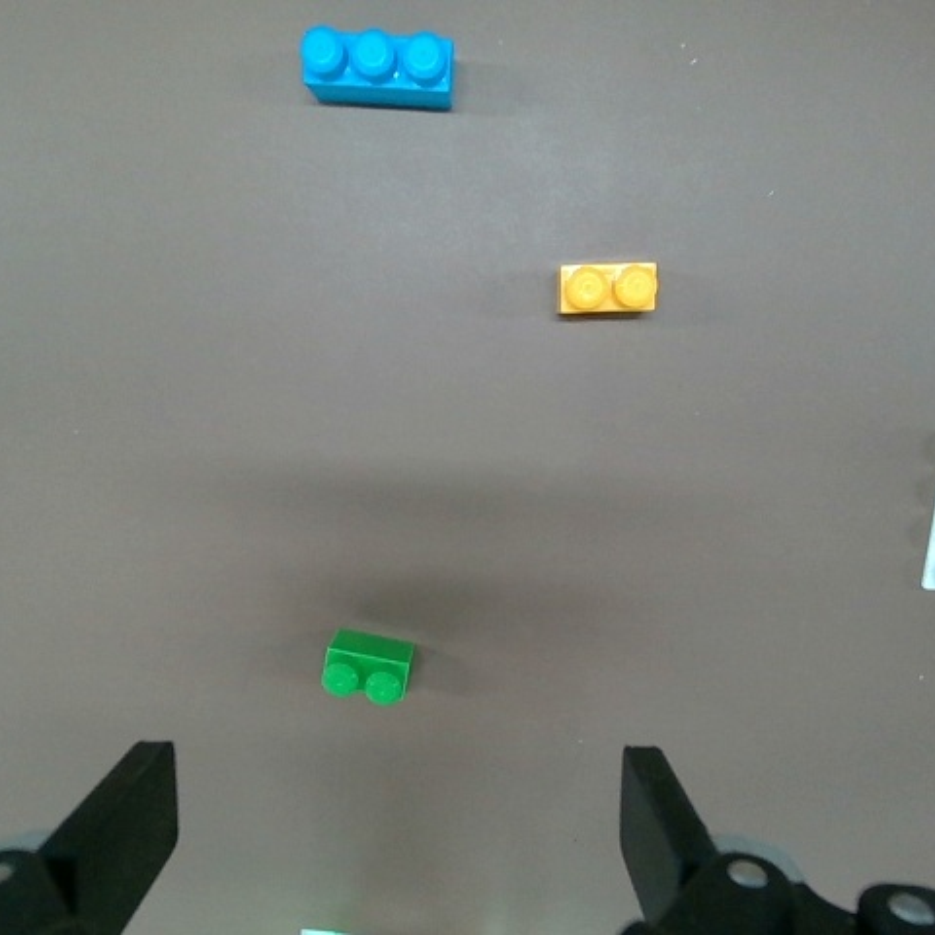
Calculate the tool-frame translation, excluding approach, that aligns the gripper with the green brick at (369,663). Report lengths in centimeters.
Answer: left by 5.0 centimeters and down by 11.0 centimeters
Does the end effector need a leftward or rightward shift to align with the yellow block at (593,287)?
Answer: right
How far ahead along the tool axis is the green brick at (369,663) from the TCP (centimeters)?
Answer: 38.5 centimeters
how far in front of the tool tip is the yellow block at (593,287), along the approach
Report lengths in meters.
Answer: 0.336 meters
